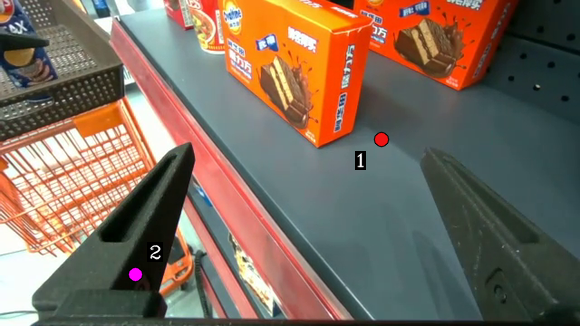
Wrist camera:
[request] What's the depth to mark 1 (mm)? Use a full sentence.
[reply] Measured from the camera, mark 1 is 279 mm away.
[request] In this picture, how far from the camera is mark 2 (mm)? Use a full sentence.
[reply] The depth of mark 2 is 75 mm.
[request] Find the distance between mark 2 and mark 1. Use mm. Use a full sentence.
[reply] Mark 2 and mark 1 sit about 244 mm from each other.
